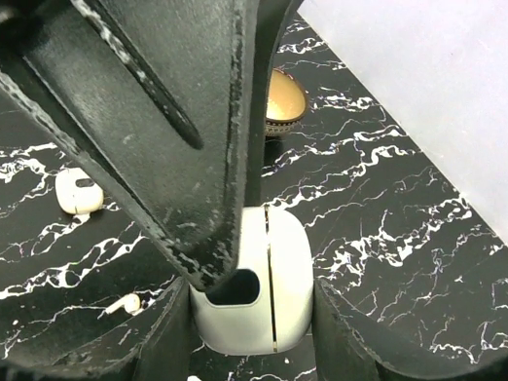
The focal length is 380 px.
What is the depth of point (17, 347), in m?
0.33
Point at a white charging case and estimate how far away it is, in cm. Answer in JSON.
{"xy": [259, 314], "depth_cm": 13.0}
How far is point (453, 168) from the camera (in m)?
0.61
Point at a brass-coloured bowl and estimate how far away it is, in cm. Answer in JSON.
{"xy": [287, 97], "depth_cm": 53.9}
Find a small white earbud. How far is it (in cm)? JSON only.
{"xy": [131, 302], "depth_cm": 37.4}
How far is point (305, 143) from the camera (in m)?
0.57
